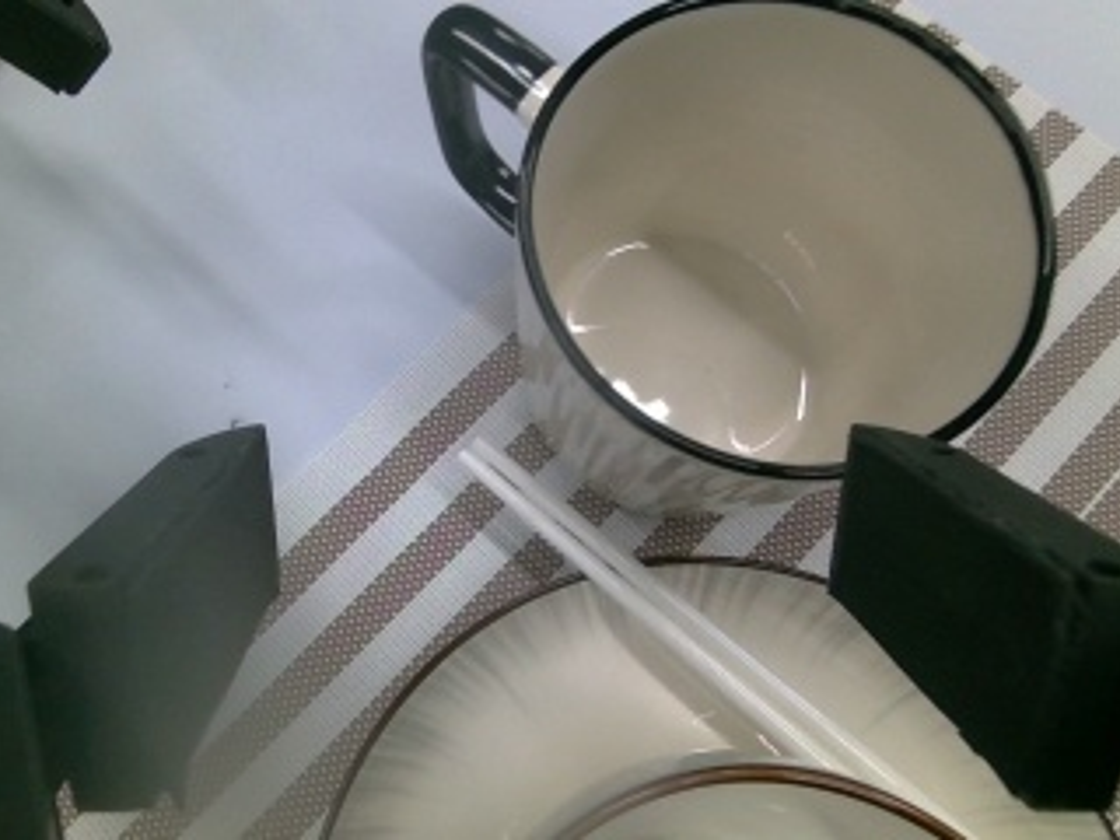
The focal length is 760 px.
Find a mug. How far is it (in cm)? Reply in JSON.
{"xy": [771, 208], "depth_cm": 19.4}
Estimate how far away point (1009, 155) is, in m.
0.127
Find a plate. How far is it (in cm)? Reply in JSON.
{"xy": [547, 712], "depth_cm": 19.3}
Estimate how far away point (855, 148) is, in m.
0.156
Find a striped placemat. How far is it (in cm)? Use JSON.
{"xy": [411, 554], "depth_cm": 21.1}
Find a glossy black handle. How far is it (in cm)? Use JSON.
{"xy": [477, 50], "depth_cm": 15.2}
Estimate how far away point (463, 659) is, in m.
0.179
